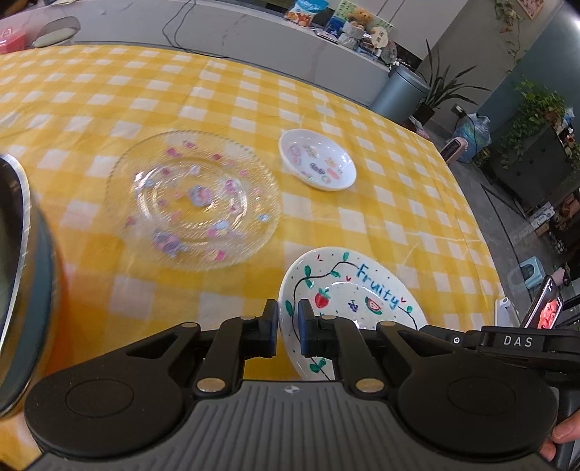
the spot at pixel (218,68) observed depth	14 in
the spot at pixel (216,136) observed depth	10 in
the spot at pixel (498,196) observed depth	81 in
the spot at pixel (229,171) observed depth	10 in
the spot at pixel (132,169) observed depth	8 in
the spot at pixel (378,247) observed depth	11 in
